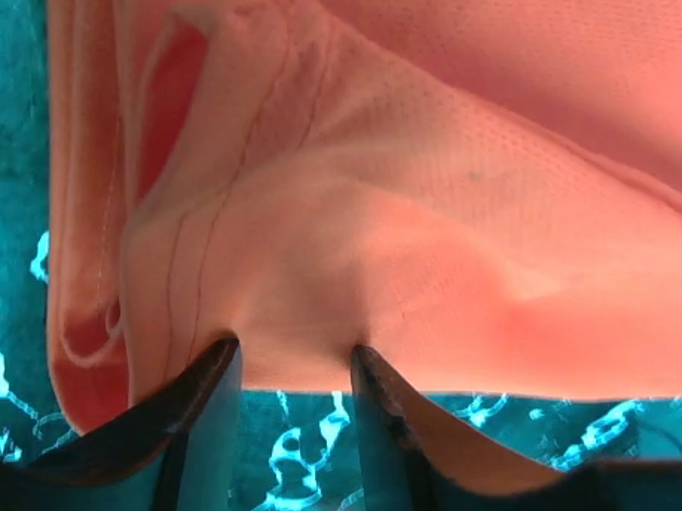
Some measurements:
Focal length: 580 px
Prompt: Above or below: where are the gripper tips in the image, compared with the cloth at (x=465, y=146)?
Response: below

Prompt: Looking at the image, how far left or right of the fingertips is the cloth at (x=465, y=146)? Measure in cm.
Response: 3.4 cm right

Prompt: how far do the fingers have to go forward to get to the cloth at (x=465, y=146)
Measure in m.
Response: around 0.009 m

